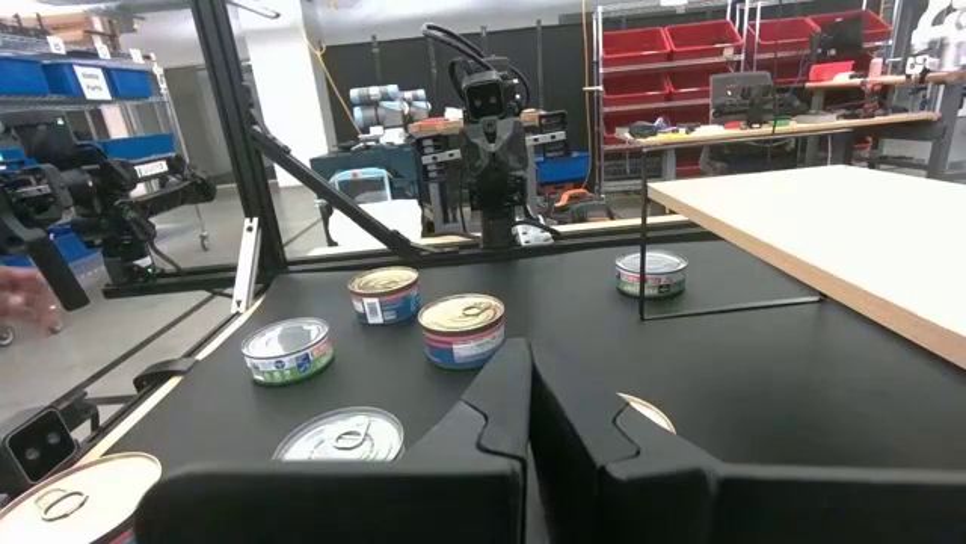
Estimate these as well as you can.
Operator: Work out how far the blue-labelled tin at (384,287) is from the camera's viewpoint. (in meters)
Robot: Approx. 0.572 m
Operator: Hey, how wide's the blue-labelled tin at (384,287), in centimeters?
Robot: Approx. 7.9 cm
